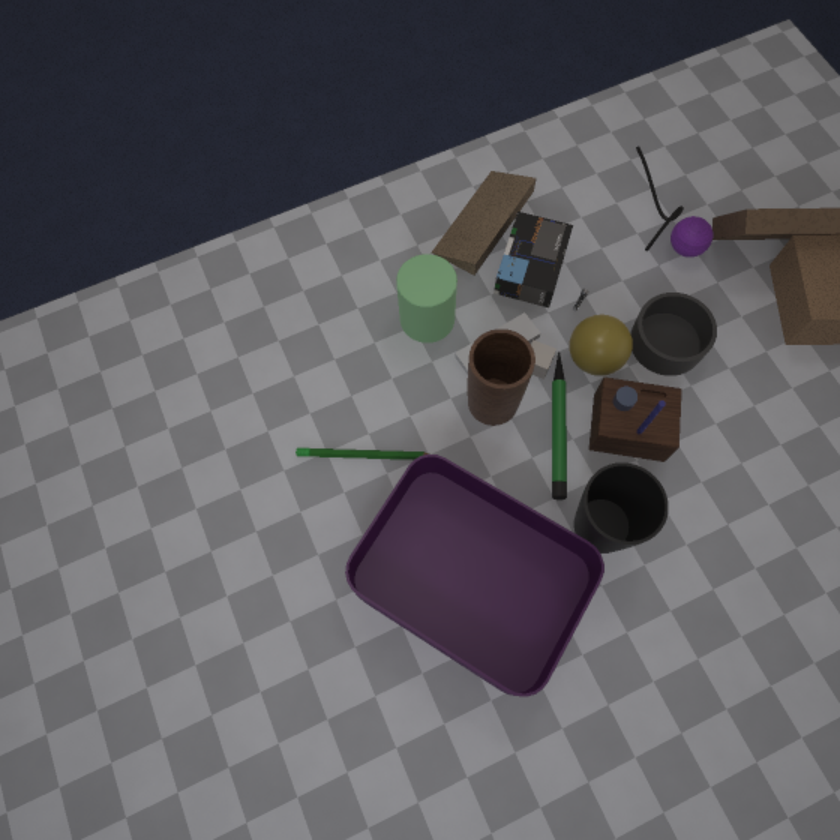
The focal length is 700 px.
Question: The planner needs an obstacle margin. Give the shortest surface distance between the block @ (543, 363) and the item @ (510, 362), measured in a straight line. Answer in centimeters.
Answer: 1.8

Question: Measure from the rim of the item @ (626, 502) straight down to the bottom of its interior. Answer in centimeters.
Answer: 7.9

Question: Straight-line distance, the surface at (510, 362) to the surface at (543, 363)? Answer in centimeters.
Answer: 4.3

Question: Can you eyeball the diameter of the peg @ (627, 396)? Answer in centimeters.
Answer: 1.8

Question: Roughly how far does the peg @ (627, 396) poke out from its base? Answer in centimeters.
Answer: 1.2

